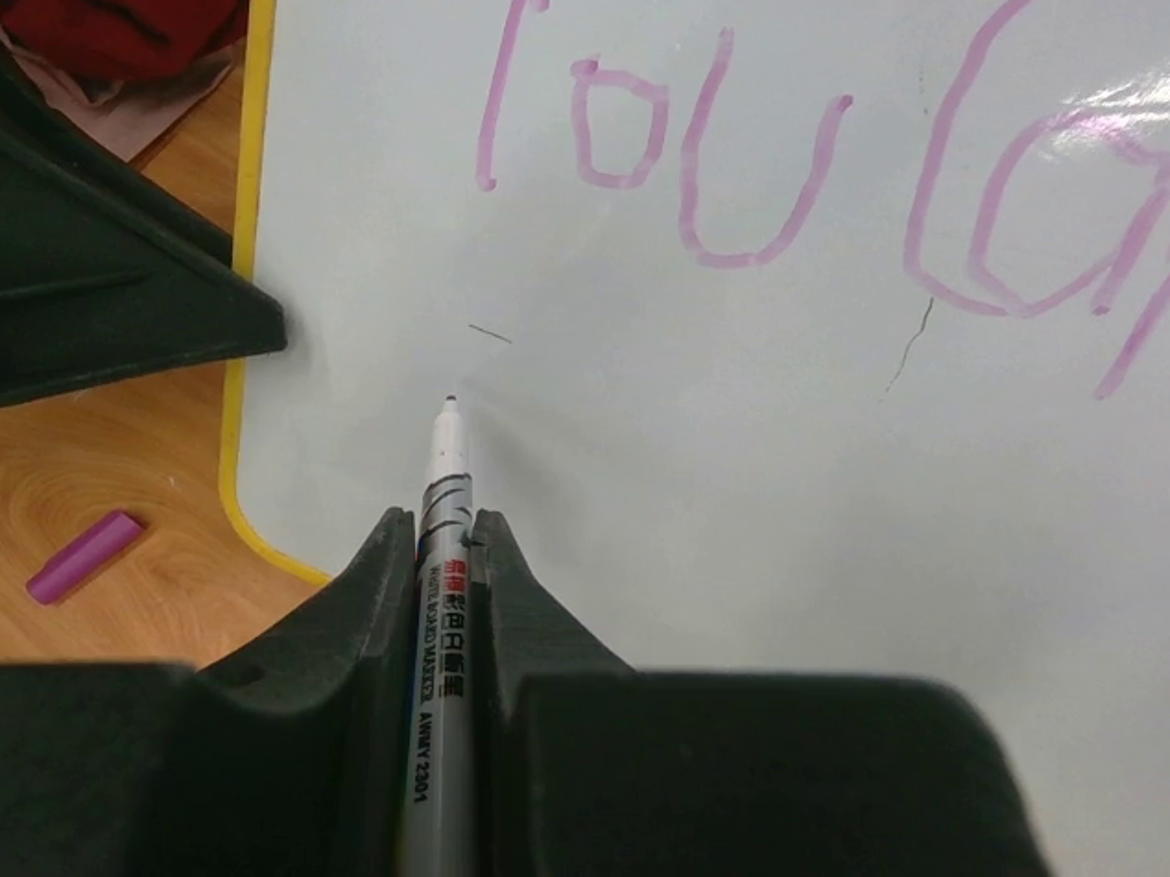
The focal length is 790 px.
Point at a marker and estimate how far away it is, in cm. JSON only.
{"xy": [438, 835], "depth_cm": 7.9}
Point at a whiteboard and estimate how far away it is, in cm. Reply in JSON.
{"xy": [812, 250], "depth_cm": 16.0}
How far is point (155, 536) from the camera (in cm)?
28.9
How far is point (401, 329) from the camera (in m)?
0.193
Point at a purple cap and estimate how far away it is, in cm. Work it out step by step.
Position in the image: (111, 534)
Edges: (33, 595), (132, 518)
Span in the image = sqrt((132 - 33)^2 + (595 - 518)^2) = 125 px
Actual span ≈ 4.1 cm
Distance from the camera = focal length * actual span / span in the image = 790 * 4.1 / 125 = 25.9 cm
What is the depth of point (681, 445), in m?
0.189
